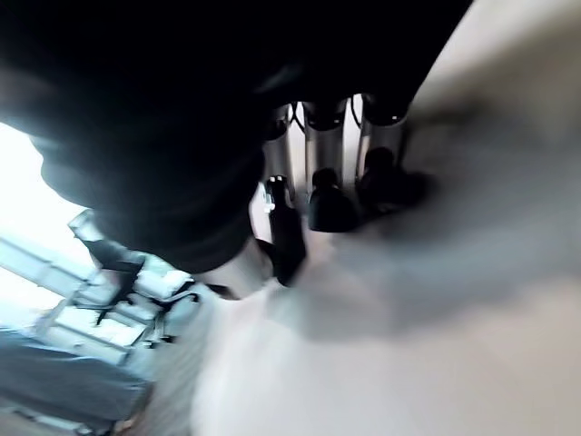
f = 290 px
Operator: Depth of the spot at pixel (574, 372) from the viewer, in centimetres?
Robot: ~12.3 centimetres.
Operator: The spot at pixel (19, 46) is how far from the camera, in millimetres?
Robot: ~81 millimetres.
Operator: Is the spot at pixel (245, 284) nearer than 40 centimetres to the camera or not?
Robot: Yes.
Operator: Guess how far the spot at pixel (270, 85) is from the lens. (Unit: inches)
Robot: ~4.5 inches.
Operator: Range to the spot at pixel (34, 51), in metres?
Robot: ~0.082 metres.
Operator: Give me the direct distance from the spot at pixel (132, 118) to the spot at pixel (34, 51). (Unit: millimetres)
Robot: ~32 millimetres.
